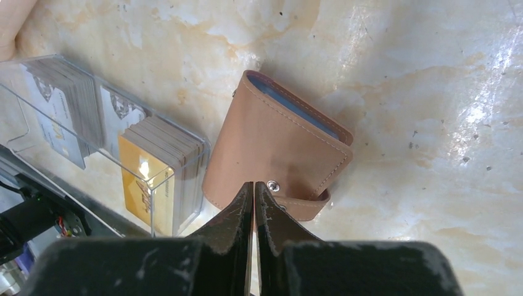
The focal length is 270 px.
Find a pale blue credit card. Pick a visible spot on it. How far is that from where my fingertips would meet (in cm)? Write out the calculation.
Where the fingertips would meet: at (254, 186), depth ≈ 14.9 cm
Pale blue credit card: at (258, 83), depth ≈ 15.3 cm
Forward = object depth − fingertip depth = 15.3 − 14.9 = 0.4 cm
Right of the fingertips ≈ 0.2 cm
Down from the fingertips ≈ -5.8 cm
Straight-line distance = √(forward² + right² + down²) = √(0.4² + 0.2² + (-5.8)²) = 5.8 cm
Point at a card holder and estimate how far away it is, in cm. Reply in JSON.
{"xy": [282, 147], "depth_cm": 15.3}
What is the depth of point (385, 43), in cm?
12.4
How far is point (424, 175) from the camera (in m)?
0.143
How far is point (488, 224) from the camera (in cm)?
13.8
